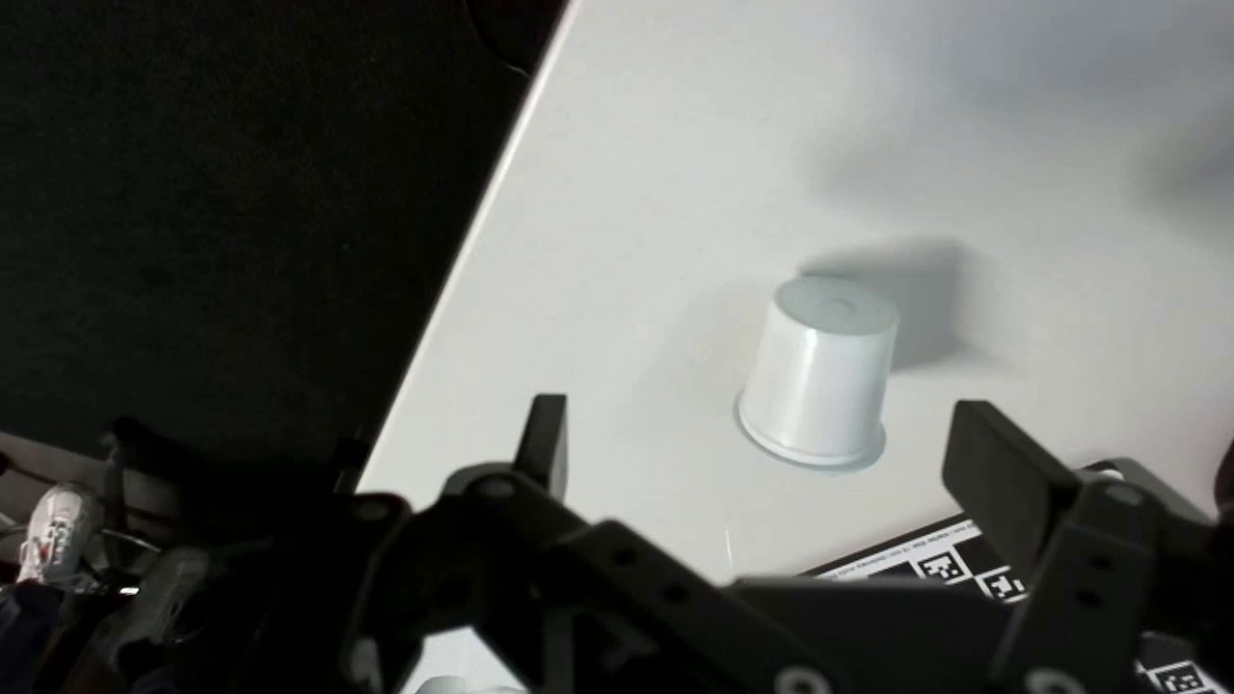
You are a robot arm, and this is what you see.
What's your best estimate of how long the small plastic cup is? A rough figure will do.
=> around 6 centimeters
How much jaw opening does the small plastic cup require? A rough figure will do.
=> around 4 centimeters
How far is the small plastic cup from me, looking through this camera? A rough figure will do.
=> around 20 centimeters
